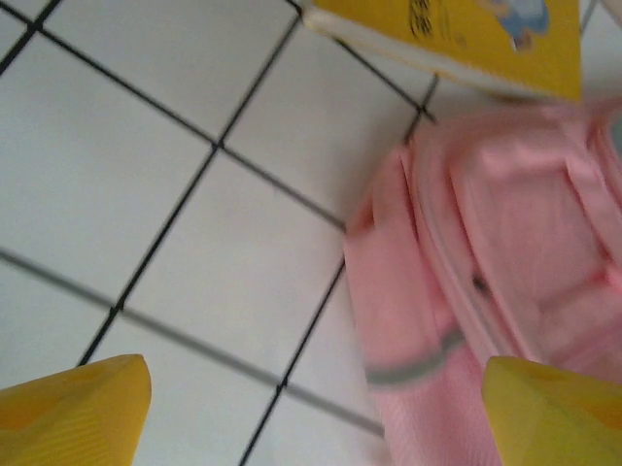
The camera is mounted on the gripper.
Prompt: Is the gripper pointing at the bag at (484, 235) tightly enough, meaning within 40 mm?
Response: No

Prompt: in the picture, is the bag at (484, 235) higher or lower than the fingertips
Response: Higher

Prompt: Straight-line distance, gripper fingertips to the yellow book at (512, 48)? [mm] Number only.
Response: 282

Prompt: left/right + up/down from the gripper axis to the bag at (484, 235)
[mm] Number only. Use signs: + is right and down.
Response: [95, 22]

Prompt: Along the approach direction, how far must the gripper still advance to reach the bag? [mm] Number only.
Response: 122

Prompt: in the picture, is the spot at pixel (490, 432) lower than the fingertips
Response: Yes

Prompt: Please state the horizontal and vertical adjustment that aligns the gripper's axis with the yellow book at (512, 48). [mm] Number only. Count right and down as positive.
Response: [142, -71]

